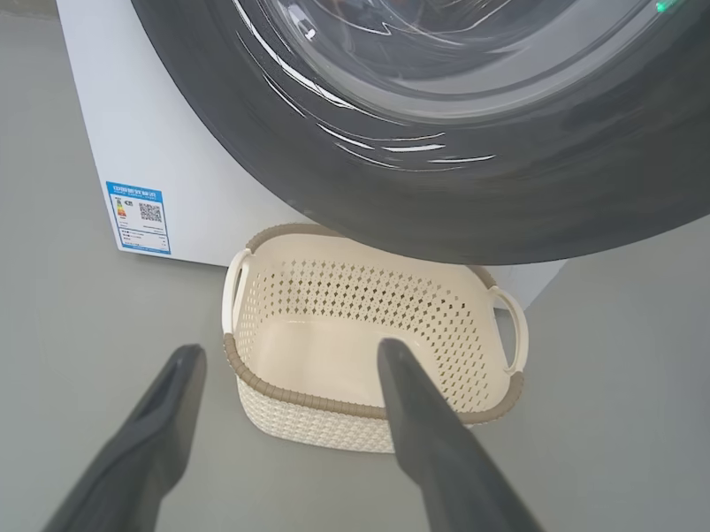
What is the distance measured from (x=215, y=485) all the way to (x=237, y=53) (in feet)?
1.27

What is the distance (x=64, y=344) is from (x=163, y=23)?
1.168 feet

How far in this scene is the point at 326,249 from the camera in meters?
0.51

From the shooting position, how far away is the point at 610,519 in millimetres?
476

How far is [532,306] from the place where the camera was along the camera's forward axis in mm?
681

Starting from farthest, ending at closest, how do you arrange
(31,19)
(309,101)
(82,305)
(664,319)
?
(31,19) > (664,319) > (82,305) > (309,101)

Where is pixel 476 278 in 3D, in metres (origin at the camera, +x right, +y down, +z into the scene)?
(0.133, 0.015, 0.506)

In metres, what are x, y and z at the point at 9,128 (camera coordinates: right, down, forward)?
(-0.605, -0.244, 0.696)

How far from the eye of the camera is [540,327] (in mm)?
653

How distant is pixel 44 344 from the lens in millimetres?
450

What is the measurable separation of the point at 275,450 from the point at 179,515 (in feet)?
0.35

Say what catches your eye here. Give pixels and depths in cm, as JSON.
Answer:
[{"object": "white washing machine", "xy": [163, 146], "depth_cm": 43.6}, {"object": "cream basket", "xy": [304, 400], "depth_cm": 34.2}, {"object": "blue label", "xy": [138, 218], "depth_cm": 50.7}]

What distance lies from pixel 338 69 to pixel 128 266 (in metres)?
0.38

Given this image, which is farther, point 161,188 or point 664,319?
point 664,319

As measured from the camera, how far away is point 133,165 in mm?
451

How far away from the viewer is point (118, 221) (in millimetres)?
510

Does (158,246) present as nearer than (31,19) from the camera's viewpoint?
Yes

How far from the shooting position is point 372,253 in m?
0.52
